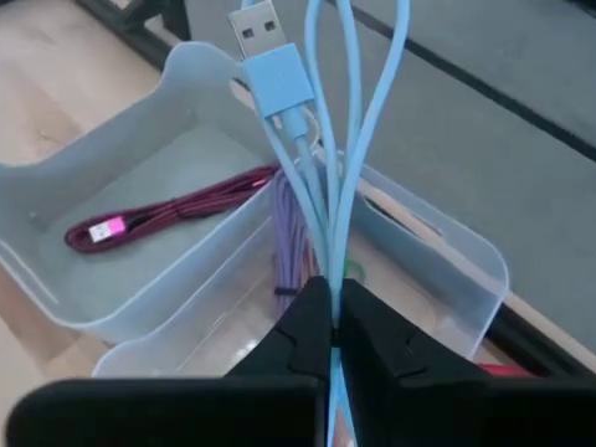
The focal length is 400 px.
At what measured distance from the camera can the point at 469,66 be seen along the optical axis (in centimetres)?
171.5

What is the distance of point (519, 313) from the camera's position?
0.854 feet

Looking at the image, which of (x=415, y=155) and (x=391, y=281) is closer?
(x=391, y=281)

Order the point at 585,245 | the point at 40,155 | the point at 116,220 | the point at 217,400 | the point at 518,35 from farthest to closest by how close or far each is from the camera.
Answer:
the point at 518,35
the point at 585,245
the point at 40,155
the point at 116,220
the point at 217,400

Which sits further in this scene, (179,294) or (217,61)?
(217,61)

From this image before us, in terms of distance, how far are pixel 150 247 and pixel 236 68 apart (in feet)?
0.478

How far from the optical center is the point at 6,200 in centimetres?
24.3

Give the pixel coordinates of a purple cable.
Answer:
(288, 253)

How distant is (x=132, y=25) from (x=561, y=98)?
176.5 cm

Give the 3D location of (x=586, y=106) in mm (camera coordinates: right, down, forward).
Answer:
(1150, -467, 1620)

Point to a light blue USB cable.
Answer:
(334, 148)

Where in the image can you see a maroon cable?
(173, 214)

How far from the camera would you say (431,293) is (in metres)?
0.284

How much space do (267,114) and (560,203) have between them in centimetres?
156.3

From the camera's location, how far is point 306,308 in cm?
8.6

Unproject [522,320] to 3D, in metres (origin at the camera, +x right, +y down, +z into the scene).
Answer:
(0.143, 0.062, 0.258)

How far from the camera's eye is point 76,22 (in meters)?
0.426

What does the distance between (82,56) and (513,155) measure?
1464mm

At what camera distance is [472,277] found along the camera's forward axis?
243 mm

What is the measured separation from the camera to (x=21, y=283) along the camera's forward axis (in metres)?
0.202
